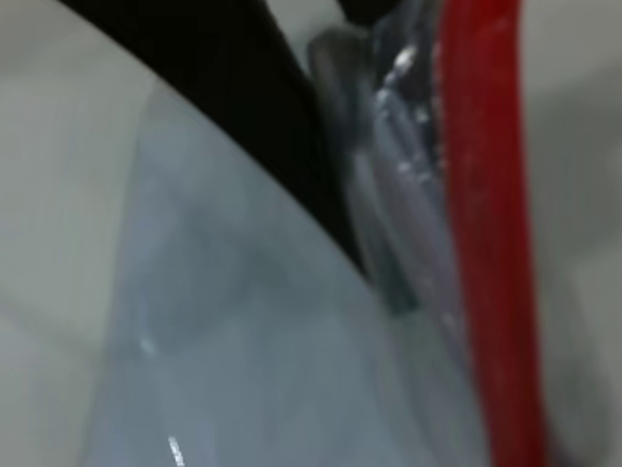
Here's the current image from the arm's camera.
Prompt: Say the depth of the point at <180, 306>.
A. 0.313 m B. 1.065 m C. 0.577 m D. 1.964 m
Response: A

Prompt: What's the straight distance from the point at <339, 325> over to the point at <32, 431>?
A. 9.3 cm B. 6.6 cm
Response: A

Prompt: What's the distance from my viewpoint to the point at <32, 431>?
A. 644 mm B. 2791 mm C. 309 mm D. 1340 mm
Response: C

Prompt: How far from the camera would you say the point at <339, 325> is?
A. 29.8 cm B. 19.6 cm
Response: A

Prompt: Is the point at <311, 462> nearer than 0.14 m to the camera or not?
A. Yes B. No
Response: B

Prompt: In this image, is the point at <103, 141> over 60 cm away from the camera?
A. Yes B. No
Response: B

